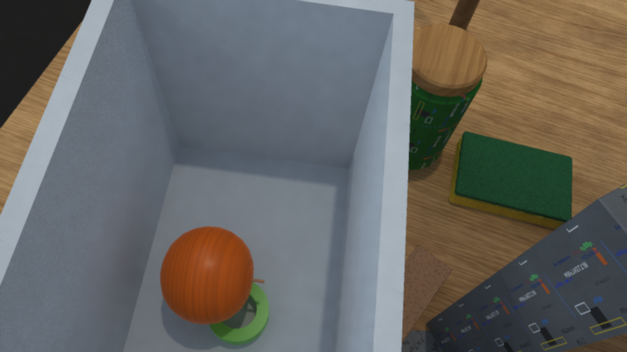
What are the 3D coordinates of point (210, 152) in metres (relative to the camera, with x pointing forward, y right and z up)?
(0.521, -0.104, 0.024)

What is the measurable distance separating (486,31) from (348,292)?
1.337 feet

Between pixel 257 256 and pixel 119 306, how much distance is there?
12.6 centimetres

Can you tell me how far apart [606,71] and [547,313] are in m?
0.439

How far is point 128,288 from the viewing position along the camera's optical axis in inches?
16.64

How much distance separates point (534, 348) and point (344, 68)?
22.7 cm

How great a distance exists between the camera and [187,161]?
51.5cm

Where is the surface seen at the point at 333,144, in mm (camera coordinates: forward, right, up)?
(485, 19, 29)

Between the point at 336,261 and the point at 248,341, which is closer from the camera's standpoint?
the point at 248,341

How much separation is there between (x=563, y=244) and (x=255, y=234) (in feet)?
0.971

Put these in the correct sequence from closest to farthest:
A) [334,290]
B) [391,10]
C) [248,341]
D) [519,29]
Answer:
1. [391,10]
2. [248,341]
3. [334,290]
4. [519,29]

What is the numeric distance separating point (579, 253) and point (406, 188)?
0.087 metres

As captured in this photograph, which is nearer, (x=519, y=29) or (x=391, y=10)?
(x=391, y=10)

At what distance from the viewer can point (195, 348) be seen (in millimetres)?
437

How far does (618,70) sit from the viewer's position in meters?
0.611

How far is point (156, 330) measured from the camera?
1.447 ft

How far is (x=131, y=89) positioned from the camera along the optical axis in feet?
1.209

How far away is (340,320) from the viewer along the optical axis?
406mm

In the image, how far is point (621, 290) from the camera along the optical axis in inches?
8.89

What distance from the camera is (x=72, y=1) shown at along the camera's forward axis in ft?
3.407

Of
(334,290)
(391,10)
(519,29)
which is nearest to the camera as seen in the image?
(391,10)

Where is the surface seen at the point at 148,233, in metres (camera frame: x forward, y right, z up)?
(0.458, -0.146, -0.051)

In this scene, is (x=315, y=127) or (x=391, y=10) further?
(x=315, y=127)
